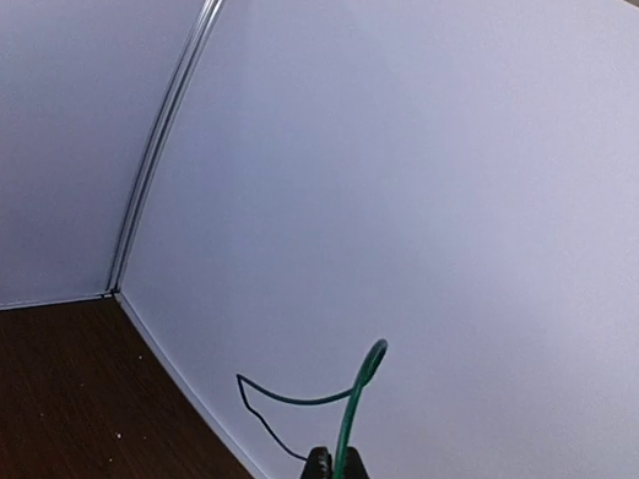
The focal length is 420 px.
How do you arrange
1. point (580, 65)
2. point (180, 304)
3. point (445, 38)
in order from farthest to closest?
point (180, 304) > point (445, 38) > point (580, 65)

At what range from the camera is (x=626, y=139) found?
0.372 meters

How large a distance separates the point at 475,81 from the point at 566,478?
1.723 ft

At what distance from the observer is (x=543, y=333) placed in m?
0.437

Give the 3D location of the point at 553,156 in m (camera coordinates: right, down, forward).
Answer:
(0.272, -0.098, 0.425)

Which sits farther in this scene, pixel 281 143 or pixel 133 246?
pixel 133 246

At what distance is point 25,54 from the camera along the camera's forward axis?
530 mm

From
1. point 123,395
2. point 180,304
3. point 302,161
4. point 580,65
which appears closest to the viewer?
point 580,65

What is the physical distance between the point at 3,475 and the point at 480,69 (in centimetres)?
88.4

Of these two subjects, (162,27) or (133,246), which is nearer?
(162,27)

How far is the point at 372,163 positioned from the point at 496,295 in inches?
9.53

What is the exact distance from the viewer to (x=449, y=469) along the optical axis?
0.501 meters

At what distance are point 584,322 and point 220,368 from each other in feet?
2.041

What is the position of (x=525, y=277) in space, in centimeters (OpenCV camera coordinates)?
(24.3, 4.4, 45.0)

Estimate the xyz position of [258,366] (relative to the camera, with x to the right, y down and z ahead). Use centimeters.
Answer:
(-10.7, 22.1, 69.6)

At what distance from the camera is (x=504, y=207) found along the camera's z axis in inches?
18.24

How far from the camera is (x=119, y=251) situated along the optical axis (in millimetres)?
929

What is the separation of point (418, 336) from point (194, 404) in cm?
49.6

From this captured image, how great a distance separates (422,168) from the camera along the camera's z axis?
523 millimetres

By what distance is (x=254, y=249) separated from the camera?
69.3cm

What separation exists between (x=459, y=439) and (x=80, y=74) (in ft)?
2.814

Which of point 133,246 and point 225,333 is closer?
point 225,333

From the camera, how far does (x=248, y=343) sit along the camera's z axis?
0.708m
